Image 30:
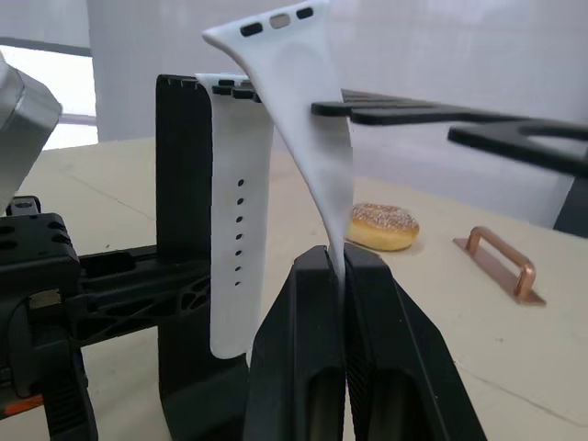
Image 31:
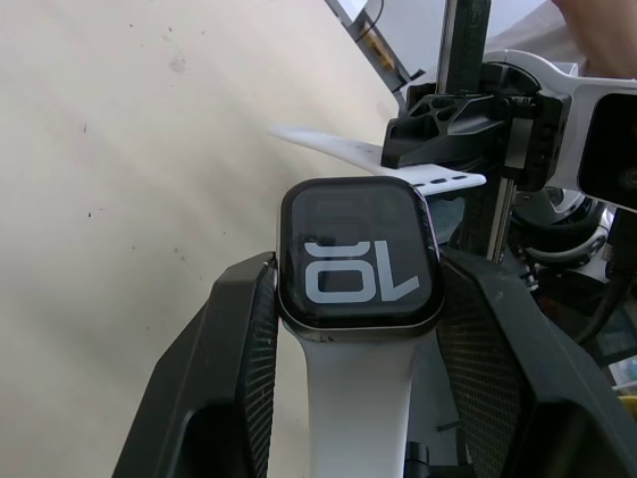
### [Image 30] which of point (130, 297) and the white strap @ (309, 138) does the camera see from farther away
Point (130, 297).

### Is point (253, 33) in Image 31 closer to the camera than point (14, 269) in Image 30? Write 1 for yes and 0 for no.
0

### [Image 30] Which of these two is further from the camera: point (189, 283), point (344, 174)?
Point (189, 283).

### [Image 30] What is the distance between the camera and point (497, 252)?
426 mm.

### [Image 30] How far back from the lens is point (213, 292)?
149 mm.

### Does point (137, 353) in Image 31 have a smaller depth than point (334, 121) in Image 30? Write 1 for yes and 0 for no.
0

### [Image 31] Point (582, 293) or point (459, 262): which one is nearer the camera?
Point (459, 262).

